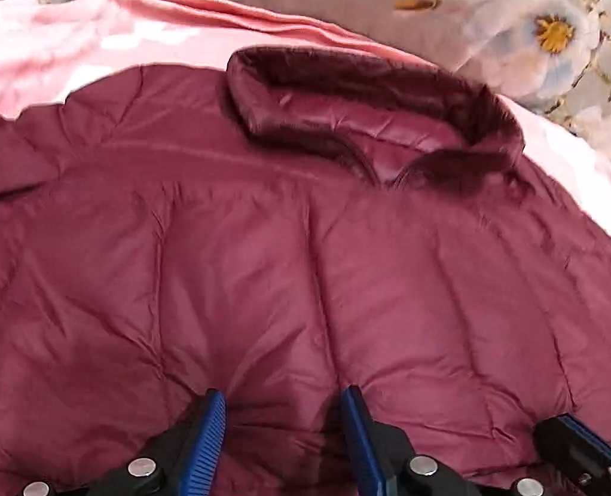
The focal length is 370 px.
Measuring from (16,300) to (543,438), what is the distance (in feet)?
0.779

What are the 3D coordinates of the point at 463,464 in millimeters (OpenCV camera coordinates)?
(63, 81, 115)

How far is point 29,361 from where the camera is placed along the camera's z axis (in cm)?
10.4

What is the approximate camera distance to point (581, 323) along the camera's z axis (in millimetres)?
187

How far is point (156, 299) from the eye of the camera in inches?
5.39

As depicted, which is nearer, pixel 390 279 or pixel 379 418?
pixel 379 418

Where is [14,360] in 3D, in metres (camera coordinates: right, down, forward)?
(-0.110, 0.038, 0.102)

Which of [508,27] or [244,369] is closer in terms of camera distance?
[244,369]

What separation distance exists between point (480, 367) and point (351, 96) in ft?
0.755

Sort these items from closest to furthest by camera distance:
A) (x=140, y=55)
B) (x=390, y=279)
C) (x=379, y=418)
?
(x=379, y=418) < (x=390, y=279) < (x=140, y=55)

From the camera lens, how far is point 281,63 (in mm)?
264

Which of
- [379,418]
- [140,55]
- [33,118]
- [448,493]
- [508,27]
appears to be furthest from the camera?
[508,27]

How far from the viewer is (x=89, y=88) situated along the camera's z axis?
0.237 metres

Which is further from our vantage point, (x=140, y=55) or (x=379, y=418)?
(x=140, y=55)

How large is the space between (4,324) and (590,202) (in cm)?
53.6

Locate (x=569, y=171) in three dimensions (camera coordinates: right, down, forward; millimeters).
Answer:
(343, -113, 383)

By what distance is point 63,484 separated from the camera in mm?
79

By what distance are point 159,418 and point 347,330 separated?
0.268 ft

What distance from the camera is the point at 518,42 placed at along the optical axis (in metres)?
0.371

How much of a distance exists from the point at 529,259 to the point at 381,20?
0.340 meters

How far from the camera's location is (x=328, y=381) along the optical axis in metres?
0.130

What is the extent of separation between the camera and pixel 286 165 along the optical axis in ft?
0.719

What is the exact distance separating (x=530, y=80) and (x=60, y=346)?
60.1cm
